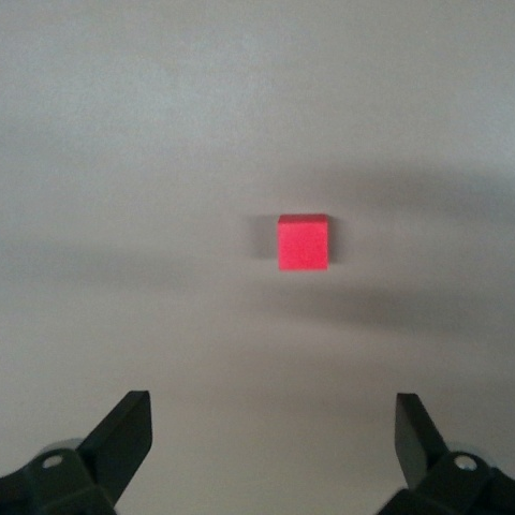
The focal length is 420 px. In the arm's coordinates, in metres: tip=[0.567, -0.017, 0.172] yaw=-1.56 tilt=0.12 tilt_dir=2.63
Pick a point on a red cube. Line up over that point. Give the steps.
Red cube: pixel (303, 241)
Spot straight below the gripper: (299, 300)
Offset right in the picture ≈ 0.006 m
Offset up in the picture ≈ 0.052 m
Picture right, in the arm's axes = (cos(yaw), sin(yaw)) = (cos(-1.56), sin(-1.56)) = (0.011, -1.000)
Picture up, in the arm's axes = (-sin(yaw), cos(yaw)) = (1.000, 0.011)
Move = offset right * picture right + offset up * picture up = 0.006 * (0.011, -1.000) + 0.052 * (1.000, 0.011) = (0.052, -0.005) m
Target = tip + move = (0.567, -0.017) + (0.052, -0.005) = (0.619, -0.022) m
Length of the move = sqrt(0.052^2 + (-0.005)^2) = 0.052 m
Lined up to begin with (within 0.02 m)? 0.052 >= 0.02, so no
